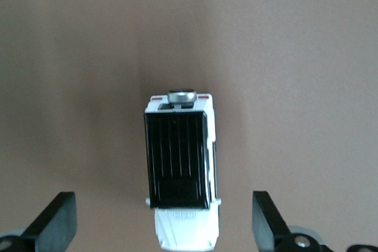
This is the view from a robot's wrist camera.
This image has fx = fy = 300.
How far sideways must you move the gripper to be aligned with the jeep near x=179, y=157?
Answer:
Right: 8 millimeters
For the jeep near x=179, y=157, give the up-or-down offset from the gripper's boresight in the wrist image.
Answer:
Up: 9 millimeters
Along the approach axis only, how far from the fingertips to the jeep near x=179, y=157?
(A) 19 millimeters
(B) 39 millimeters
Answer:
(B) 39 millimeters
